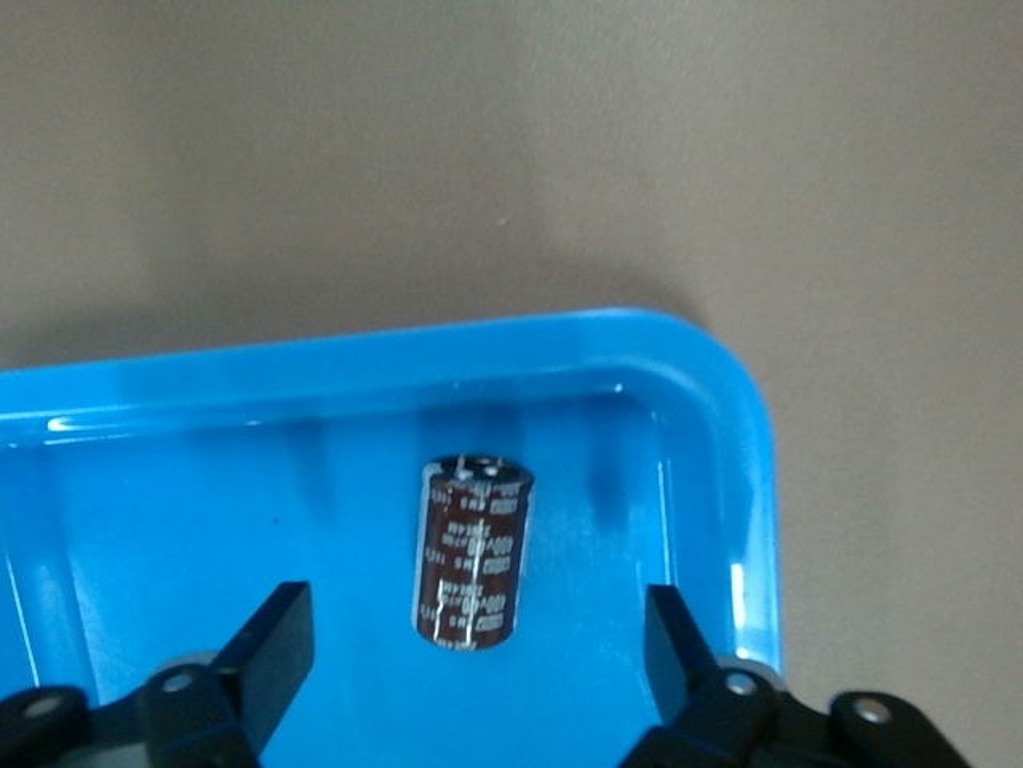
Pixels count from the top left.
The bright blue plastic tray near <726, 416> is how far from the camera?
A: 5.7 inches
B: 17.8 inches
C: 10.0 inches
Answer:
A
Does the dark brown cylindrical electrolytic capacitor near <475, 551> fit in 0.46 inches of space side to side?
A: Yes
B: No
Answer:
B
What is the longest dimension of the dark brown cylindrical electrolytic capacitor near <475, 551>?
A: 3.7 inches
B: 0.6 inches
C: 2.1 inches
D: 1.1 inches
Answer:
C
